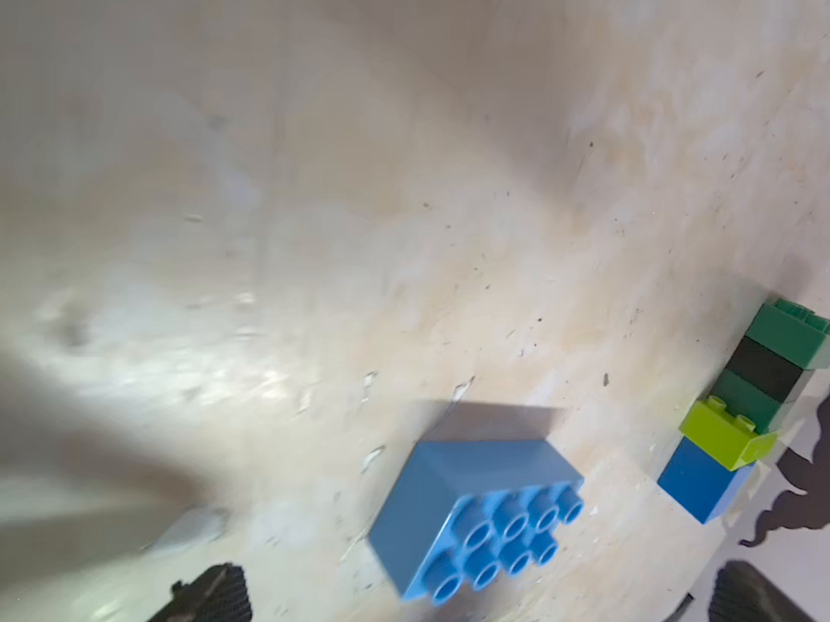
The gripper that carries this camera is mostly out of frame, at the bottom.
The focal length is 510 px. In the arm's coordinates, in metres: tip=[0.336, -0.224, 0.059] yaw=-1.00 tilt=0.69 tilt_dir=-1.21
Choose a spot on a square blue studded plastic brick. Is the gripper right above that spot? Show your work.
Square blue studded plastic brick: at (480, 501)
Spot straight below the gripper: (366, 455)
Error right in the picture ≈ 0.019 m
Error up in the picture ≈ -0.015 m
Picture right, in the arm's axes = (cos(yaw), sin(yaw)) = (cos(-1.00), sin(-1.00)) = (0.540, -0.841)
Picture up, in the arm's axes = (-sin(yaw), cos(yaw)) = (0.841, 0.540)
Move = error right × picture right + error up × picture up = 0.019 × (0.540, -0.841) + (-0.015) × (0.841, 0.540) = (-0.002, -0.024) m
Target = tip + move = (0.336, -0.224) + (-0.002, -0.024) = (0.334, -0.248) m
Distance to move = √((-0.002)² + (-0.024)²) = 0.024 m
Lined up (within 0.02 m)? 0.024 ≥ 0.02, so no
